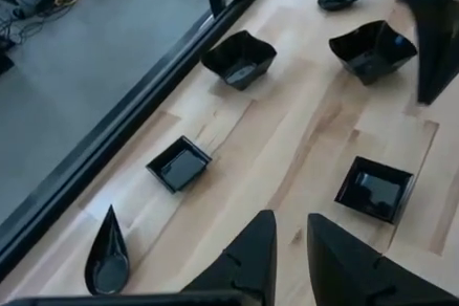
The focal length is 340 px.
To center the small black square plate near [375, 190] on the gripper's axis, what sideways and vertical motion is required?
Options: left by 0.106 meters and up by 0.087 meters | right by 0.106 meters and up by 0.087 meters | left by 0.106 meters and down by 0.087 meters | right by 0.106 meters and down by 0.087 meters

right by 0.106 meters and down by 0.087 meters

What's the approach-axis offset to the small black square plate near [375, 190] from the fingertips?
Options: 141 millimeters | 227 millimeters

227 millimeters

